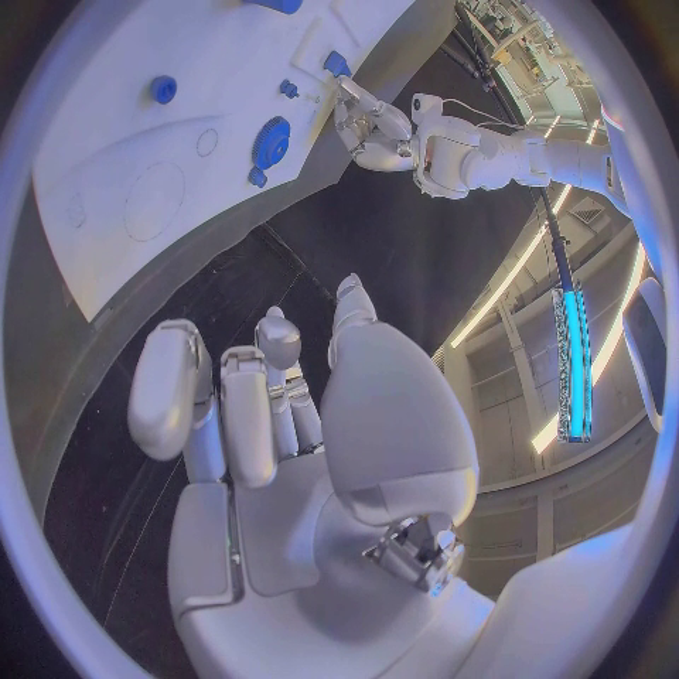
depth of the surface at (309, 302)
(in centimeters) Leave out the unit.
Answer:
116.5
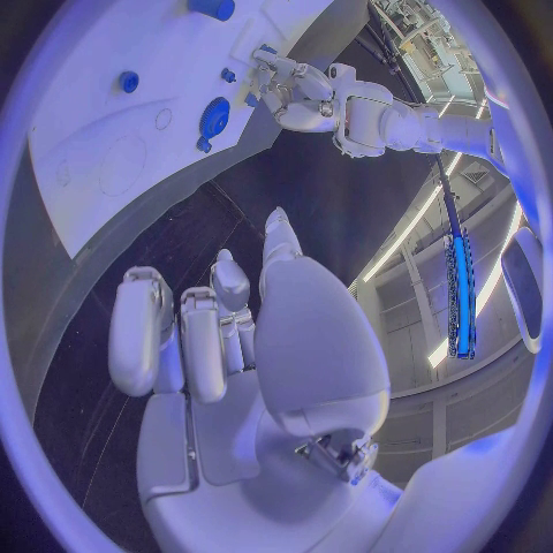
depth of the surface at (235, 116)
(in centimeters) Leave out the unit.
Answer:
25.3
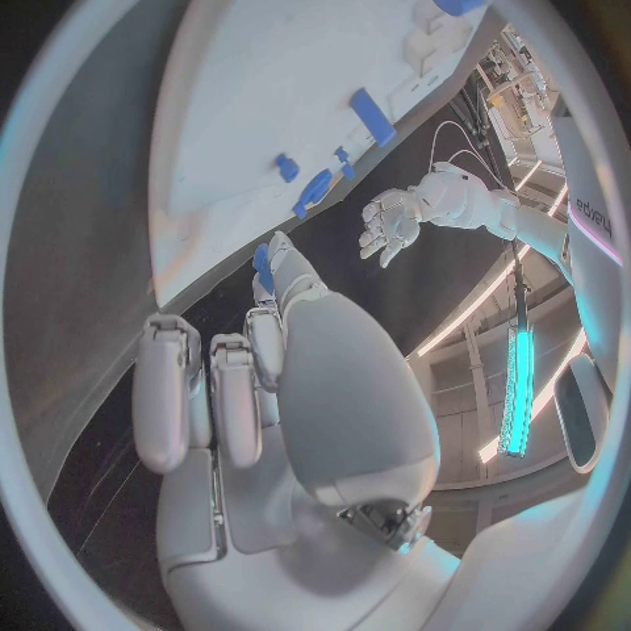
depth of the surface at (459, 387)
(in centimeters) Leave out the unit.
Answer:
210.1
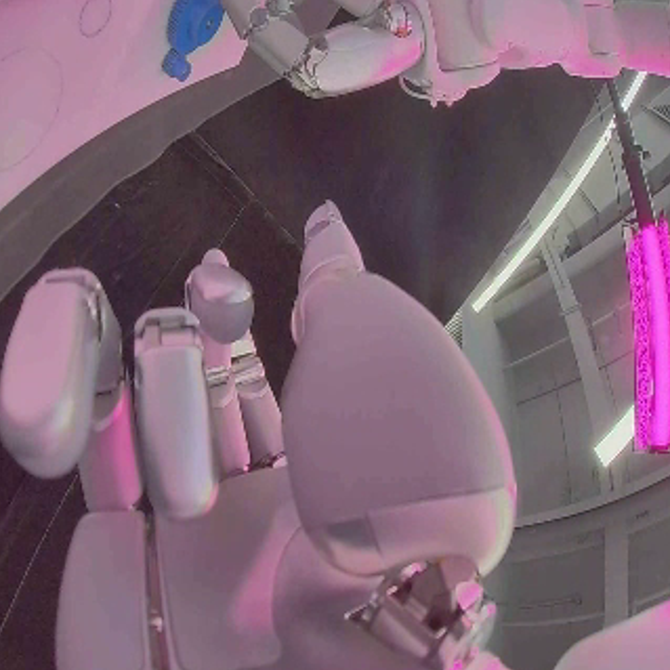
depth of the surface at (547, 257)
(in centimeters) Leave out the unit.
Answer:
232.4
